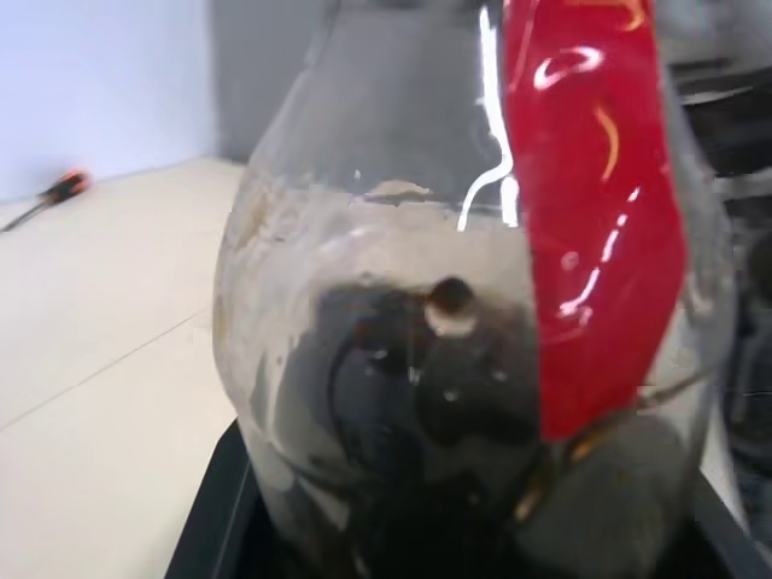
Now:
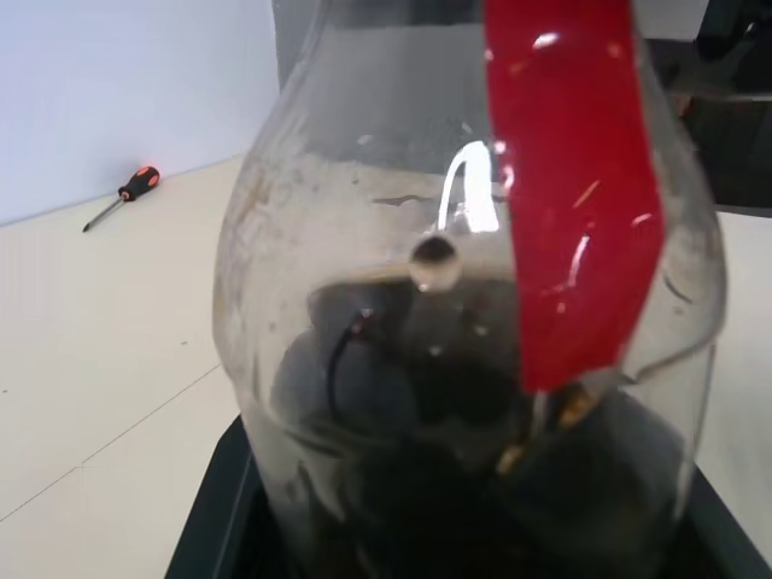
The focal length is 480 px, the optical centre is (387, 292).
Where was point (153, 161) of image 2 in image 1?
[82, 165]
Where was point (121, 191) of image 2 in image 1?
[45, 194]
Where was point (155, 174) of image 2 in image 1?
[84, 179]
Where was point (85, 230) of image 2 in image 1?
[5, 232]
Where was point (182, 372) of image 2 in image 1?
[89, 361]
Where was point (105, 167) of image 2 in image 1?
[29, 170]
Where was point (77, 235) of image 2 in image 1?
out of view
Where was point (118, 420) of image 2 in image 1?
[24, 401]
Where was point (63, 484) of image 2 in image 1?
out of view
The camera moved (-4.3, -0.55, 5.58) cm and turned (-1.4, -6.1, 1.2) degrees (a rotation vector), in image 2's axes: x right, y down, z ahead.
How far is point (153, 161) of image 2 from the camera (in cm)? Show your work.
In image 1: (82, 165)
Lens distortion: small
Without the rotation = (82, 165) rotated by (1.4, 6.1, -1.2) degrees = (145, 166)
Parallax in x = 145 - 153 = -8 px, too small to triangulate
Estimated depth ~ 63.6 cm
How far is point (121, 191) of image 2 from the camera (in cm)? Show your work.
In image 1: (45, 194)
Lens distortion: small
Without the rotation = (45, 194) rotated by (1.4, 6.1, -1.2) degrees = (114, 195)
Parallax in x = 114 - 121 = -7 px, too small to triangulate
Estimated depth ~ 56.6 cm
